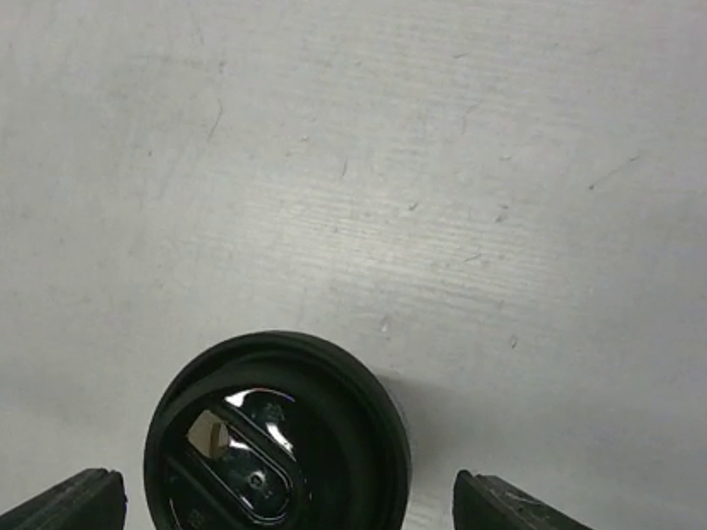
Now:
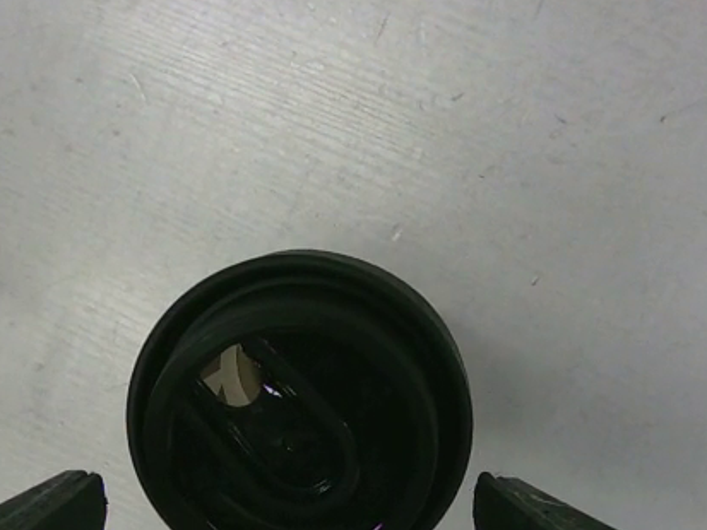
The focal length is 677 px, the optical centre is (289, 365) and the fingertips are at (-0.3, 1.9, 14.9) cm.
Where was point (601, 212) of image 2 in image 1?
[558, 275]
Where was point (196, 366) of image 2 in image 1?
[183, 421]
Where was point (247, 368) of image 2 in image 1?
[221, 429]
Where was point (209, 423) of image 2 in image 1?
[192, 473]
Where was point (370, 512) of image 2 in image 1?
out of view
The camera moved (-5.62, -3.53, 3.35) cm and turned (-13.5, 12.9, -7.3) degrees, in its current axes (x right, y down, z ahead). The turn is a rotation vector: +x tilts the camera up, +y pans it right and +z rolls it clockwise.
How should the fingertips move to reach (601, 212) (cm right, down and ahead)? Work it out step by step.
Match in image 1: (558, 275)
Lens distortion: small
Without the rotation = (558, 275) rotated by (13.5, -12.9, 7.3) degrees = (422, 142)
Shift in x = 422 - 601 = -179 px
Pixels from centre = 422 - 289 = 133 px
Depth = (focal length * move right - pixels from centre * move ahead) / shift = (677 * (-5.62) - 133 * 3.35) / (-179) = (-3804.74 - 445.55) / (-179) = -4250.29 / (-179) = 23.7 cm
Right of the camera ~ 11.1 cm
Down from the camera ~ -5.4 cm
Offset = (right, down, depth) - fingertips = (11.1, -5.4, 23.7) - (-0.3, 1.9, 14.9) = (11.4, -7.3, 8.8) cm
If I closed now, would that point be between the fingertips? no
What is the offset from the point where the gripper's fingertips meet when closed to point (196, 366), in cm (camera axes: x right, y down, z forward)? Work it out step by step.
Match in image 1: (183, 421)
Lens distortion: small
Without the rotation = (183, 421) rotated by (13.5, -12.9, 7.3) degrees = (20, 233)
Shift in x = 20 - 196 = -176 px
Pixels from centre = 20 - 289 = -269 px
Depth = (focal length * move right - pixels from centre * move ahead) / shift = (677 * (-5.62) - (-269) * 3.35) / (-176) = (-3804.74 - (-901.15)) / (-176) = -2903.59 / (-176) = 16.5 cm
Right of the camera = (x - centre x) * depth / focal length = (196 - 289) * 16.5 / 677 = -2.3 cm
Down from the camera = (y - centre y) * depth / focal length = (366 - 365) * 16.5 / 677 = 0.0 cm
Offset = (right, down, depth) - fingertips = (-2.3, 0.0, 16.5) - (-0.3, 1.9, 14.9) = (-2.0, -1.9, 1.6) cm
If I closed now, would that point be between the fingertips? no
